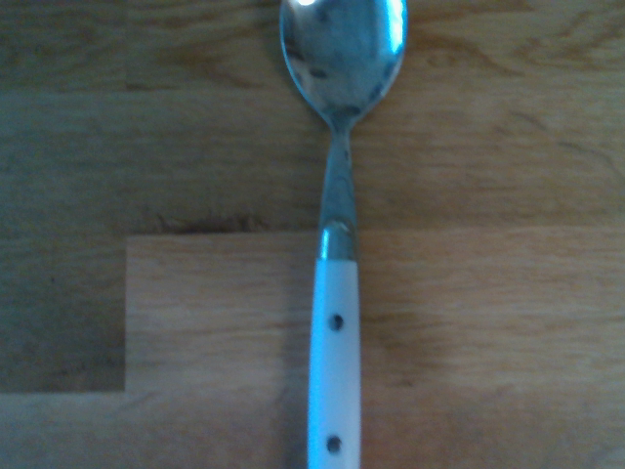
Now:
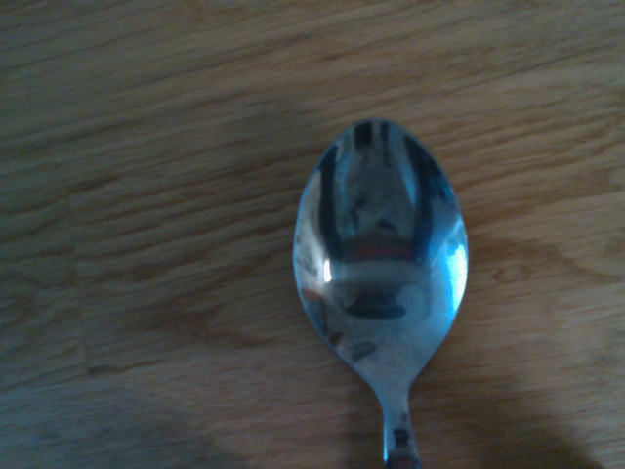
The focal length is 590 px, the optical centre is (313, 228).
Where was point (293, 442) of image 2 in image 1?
[265, 156]
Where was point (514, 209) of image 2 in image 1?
[454, 15]
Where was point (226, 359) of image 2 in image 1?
[226, 93]
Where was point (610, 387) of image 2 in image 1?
[499, 150]
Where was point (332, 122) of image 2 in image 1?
out of view
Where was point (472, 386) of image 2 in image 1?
[399, 136]
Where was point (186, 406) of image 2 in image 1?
[193, 122]
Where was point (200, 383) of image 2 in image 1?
[205, 107]
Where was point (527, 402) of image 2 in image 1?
[436, 152]
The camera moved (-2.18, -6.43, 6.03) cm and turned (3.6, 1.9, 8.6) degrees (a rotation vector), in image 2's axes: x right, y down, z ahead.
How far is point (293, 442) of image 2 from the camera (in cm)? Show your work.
Match in image 1: (265, 156)
Lens distortion: small
Corrected for the turn = (265, 156) rotated by (-3.6, -1.9, -8.6) degrees = (238, 202)
Parallax in y = 202 − 442 = -240 px
Pixels from centre = 202 − 228 = -26 px
Depth = (focal length × move down − pixels from centre × move ahead) / parallax = (590 × (-6.43) − (-26) × 6.03) / (-240) = (-3793.7 − (-156.78)) / (-240) = -3636.92 / (-240) = 15.2 cm
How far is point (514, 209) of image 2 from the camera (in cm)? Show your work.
Match in image 1: (454, 15)
Lens distortion: small
Corrected for the turn = (454, 15) rotated by (-3.6, -1.9, -8.6) degrees = (401, 41)
Parallax in y = 41 − 209 = -168 px
Pixels from centre = 41 − 228 = -187 px
Depth = (focal length × move down − pixels from centre × move ahead) / parallax = (590 × (-6.43) − (-187) × 6.03) / (-168) = (-3793.7 − (-1127.61)) / (-168) = -2666.09 / (-168) = 15.9 cm
